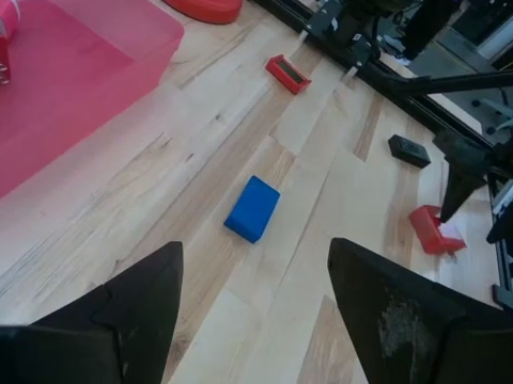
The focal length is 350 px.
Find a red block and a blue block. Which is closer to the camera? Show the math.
Red block: at (438, 235), depth ≈ 42.5 cm
Blue block: at (249, 218), depth ≈ 32.2 cm
Depths: 32.2 < 42.5
Closer to the camera: blue block
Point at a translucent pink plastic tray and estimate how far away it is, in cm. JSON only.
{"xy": [94, 47], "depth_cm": 38.5}
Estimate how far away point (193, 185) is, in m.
0.338
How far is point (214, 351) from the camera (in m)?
0.261
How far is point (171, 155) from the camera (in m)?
0.347
